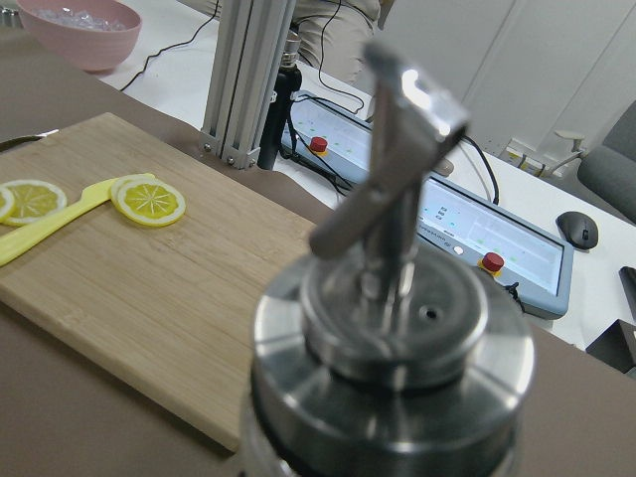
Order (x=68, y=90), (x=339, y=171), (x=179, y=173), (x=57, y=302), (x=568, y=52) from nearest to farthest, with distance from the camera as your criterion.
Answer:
(x=57, y=302), (x=179, y=173), (x=68, y=90), (x=339, y=171), (x=568, y=52)

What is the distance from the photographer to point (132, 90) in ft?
2.717

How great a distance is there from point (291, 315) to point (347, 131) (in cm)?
77.1

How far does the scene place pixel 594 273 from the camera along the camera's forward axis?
821 millimetres

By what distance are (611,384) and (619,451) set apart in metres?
0.080

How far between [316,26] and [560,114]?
1.313 metres

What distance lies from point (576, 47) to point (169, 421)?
7.233 ft

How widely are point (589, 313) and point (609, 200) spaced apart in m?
1.382

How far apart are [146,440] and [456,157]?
906mm

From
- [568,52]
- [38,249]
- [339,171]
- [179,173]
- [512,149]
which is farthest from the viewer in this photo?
[512,149]

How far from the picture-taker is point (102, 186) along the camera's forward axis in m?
0.415

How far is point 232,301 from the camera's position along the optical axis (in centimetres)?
36.9

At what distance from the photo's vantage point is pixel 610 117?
198.8cm

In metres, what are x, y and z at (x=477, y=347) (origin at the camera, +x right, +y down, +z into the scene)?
(0.049, 0.034, 0.142)

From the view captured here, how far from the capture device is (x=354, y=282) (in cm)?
15.2

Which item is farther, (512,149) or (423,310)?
(512,149)

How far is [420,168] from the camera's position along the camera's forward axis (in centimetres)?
11.7

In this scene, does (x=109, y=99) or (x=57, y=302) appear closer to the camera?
(x=57, y=302)

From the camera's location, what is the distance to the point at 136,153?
1.570 ft

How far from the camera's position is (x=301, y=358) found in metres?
0.145

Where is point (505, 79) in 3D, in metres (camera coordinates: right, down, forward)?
(0.847, -0.716, 2.091)

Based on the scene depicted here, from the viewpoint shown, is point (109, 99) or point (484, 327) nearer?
point (484, 327)

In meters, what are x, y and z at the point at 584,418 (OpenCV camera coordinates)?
(0.239, 0.163, 0.411)
